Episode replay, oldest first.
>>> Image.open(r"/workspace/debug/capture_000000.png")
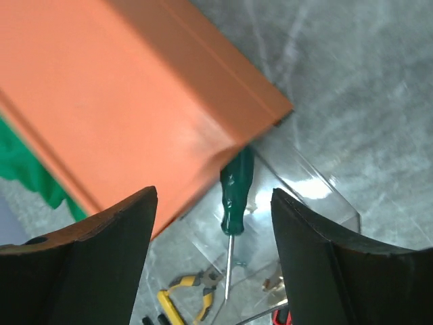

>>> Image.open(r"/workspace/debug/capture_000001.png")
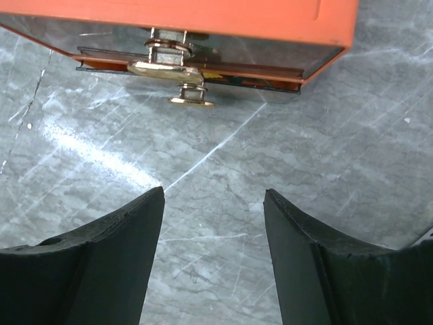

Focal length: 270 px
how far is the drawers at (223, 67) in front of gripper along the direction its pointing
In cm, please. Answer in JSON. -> {"answer_cm": 7.3}
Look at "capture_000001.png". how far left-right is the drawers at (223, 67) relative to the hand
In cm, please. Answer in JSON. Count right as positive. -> {"right_cm": 0.6}
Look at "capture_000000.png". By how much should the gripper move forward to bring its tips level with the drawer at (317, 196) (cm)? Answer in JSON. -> {"answer_cm": 7.9}
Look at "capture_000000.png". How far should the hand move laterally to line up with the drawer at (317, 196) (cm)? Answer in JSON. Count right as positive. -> {"right_cm": 11.2}
